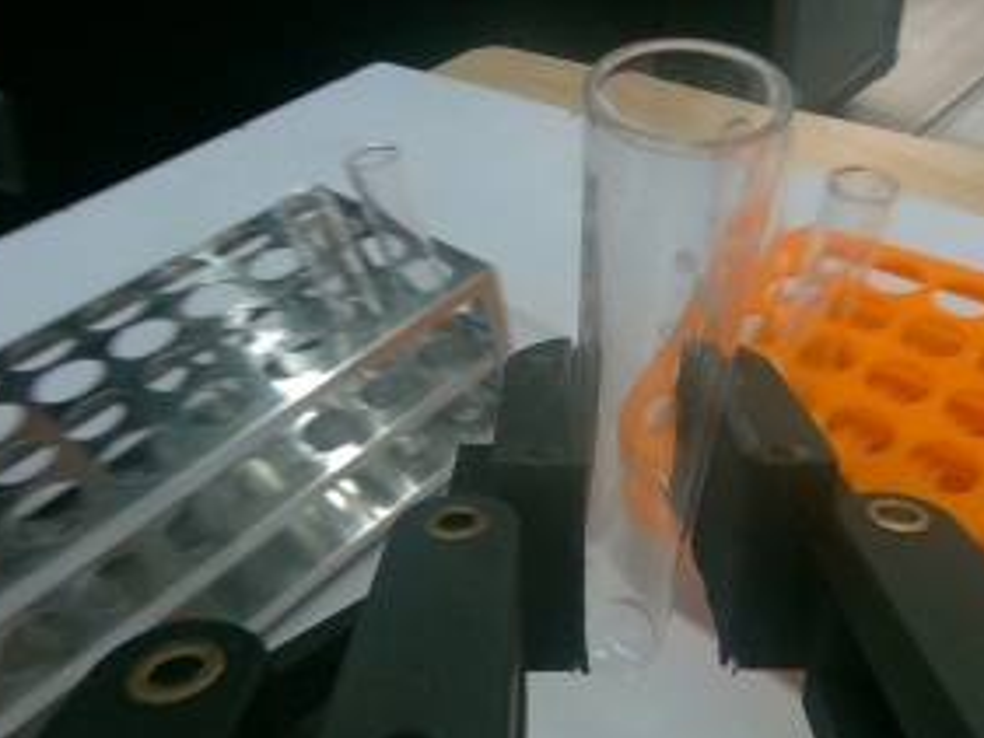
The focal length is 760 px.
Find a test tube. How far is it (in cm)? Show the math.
Position in the image: (372, 166)
Edges: (367, 149), (424, 292)
Span in the image = √((424 − 367)² + (292 − 149)²) = 154 px
Real span ≈ 4.3 cm
Distance from the camera = focal length × real span / span in the image = 760 × 4.3 / 154 = 21.2 cm
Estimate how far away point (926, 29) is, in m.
2.180
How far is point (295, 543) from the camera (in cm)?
23.2
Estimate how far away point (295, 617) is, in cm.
23.6
